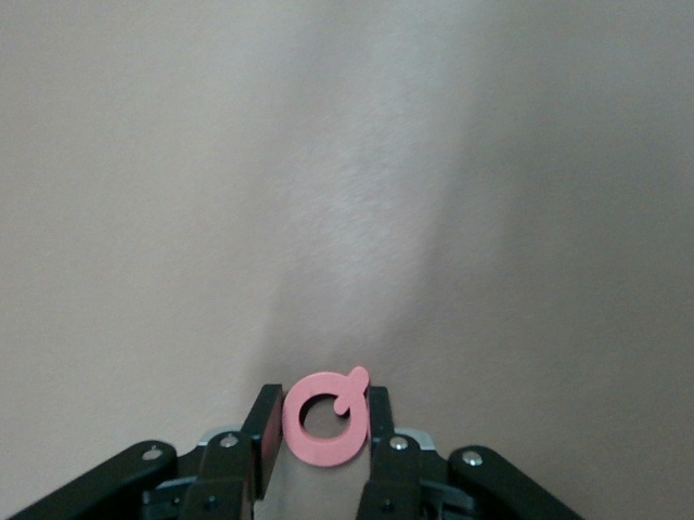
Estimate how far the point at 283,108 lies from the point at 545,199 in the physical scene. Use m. 0.119 meters
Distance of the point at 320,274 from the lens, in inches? 6.7 inches
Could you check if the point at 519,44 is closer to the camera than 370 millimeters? yes
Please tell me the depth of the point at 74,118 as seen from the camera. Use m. 0.193 meters
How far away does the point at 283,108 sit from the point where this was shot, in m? 0.187 meters
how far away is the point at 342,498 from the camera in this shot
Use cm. 15.1 centimeters
